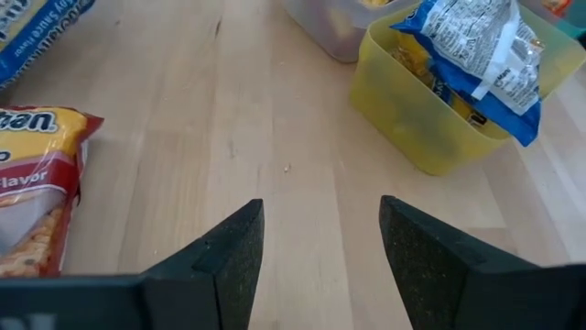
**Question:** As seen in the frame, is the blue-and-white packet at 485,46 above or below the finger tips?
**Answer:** In the frame, the blue-and-white packet at 485,46 is above the finger tips.

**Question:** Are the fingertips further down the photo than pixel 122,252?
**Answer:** No.

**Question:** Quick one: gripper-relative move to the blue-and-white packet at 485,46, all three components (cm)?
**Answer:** In gripper coordinates, the offset from the fingertips to the blue-and-white packet at 485,46 is 11.5 cm to the right, 6.1 cm up and 11.1 cm forward.

